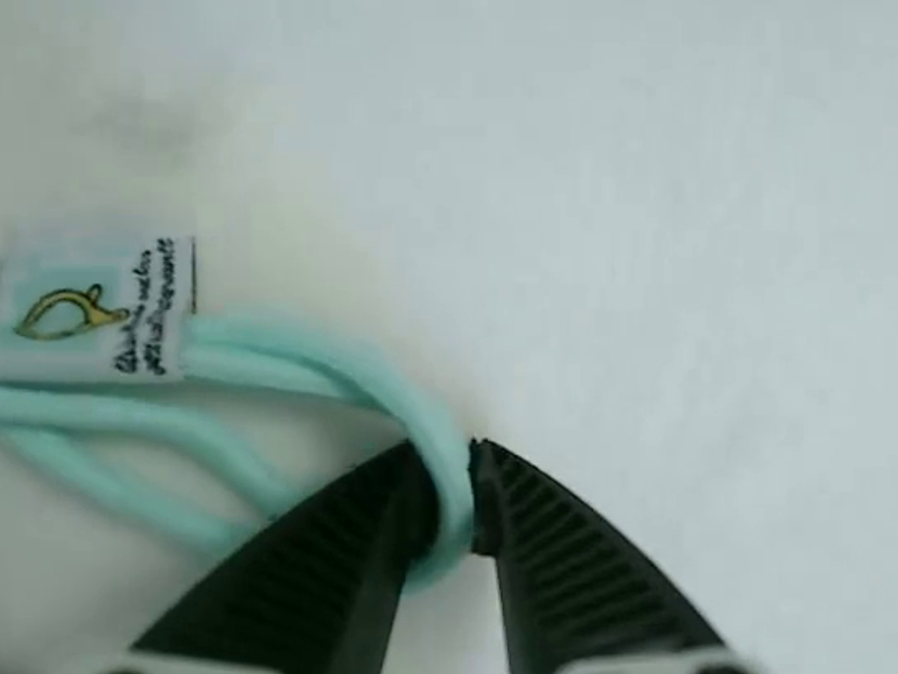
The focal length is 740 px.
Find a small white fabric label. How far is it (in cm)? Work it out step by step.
Position in the image: (93, 304)
Opposite edges: (81, 233), (81, 381)
Apparent size = 381 − 233 = 148 px
Physical size ≈ 2.8 cm
Depth = focal length × physical size / apparent size = 740 × 2.8 / 148 = 14.0 cm
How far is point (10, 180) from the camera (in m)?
0.139
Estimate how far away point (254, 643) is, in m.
0.087
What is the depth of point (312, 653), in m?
0.086
